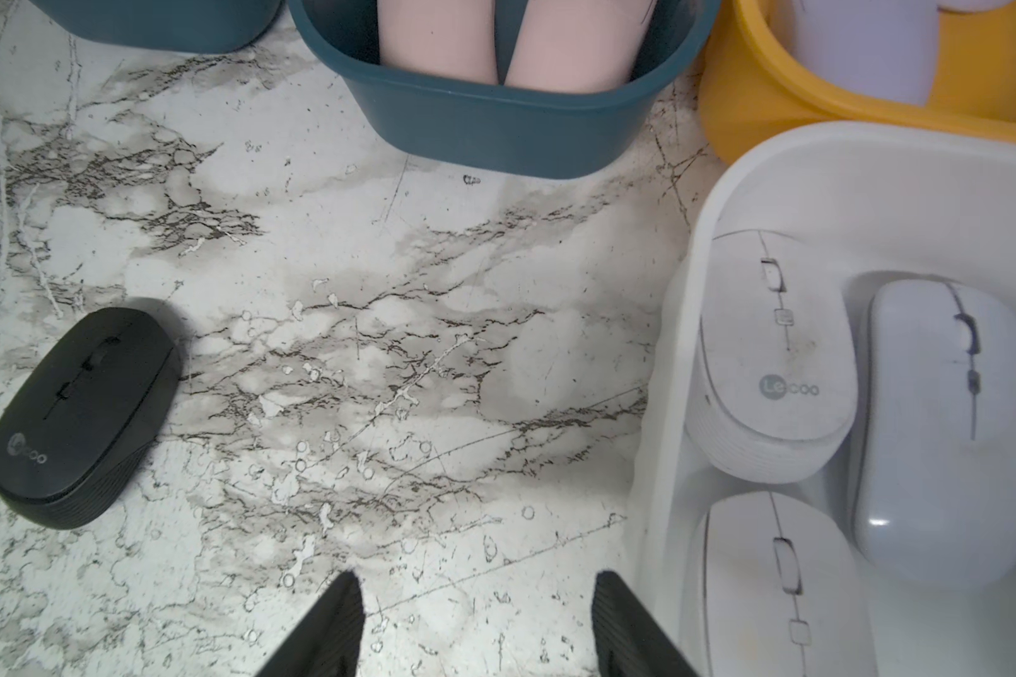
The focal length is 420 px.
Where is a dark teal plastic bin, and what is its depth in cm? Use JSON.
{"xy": [212, 24], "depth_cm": 22.1}
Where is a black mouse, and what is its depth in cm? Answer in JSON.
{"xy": [81, 421], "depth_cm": 18.5}
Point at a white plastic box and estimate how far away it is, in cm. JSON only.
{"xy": [909, 203], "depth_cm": 15.8}
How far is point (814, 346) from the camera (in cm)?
16.1
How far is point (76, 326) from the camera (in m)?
0.203
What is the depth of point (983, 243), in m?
0.164
